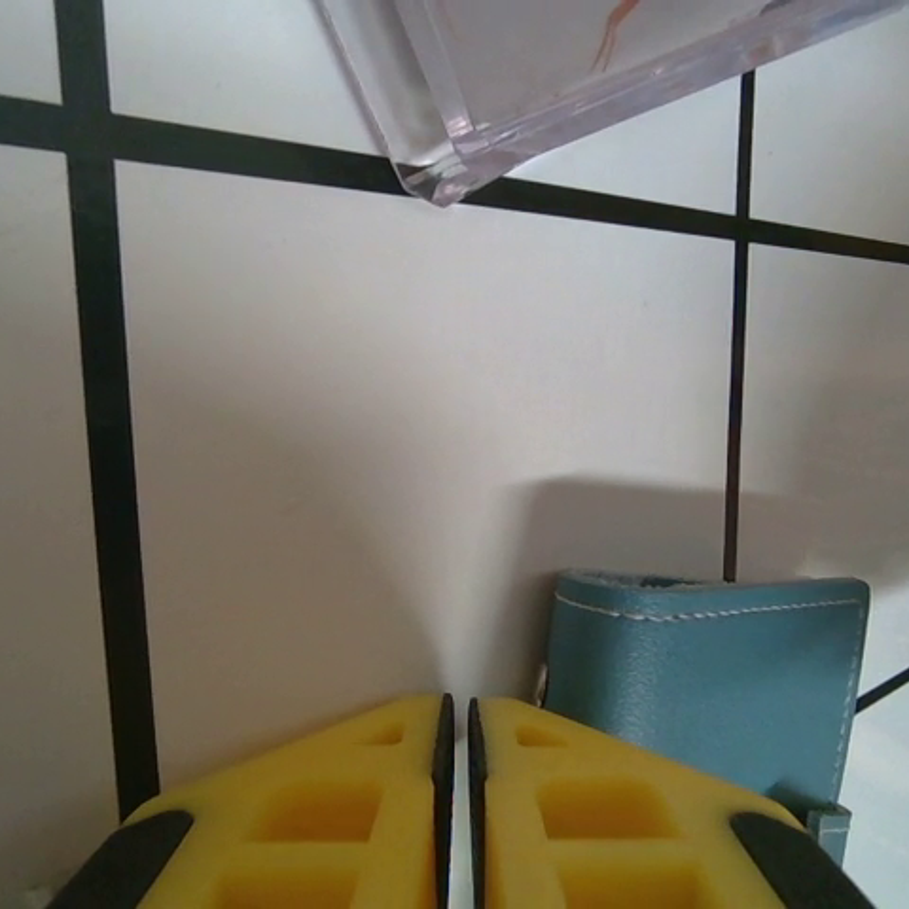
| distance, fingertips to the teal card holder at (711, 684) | 3.5 centimeters |
